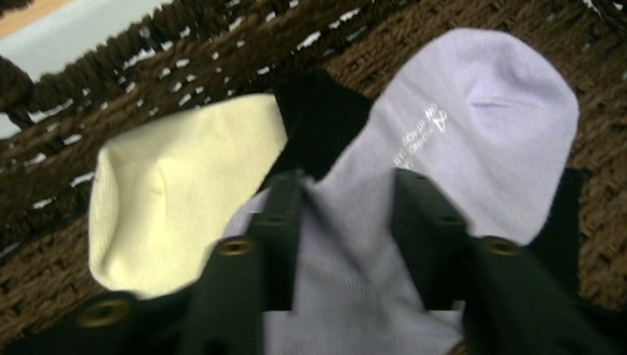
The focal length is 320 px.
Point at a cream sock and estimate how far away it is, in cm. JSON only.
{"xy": [178, 185], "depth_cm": 13.6}
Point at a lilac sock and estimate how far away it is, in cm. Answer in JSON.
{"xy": [459, 141], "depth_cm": 12.1}
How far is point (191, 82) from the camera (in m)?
0.130
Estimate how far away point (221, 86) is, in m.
0.143
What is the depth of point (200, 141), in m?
0.138
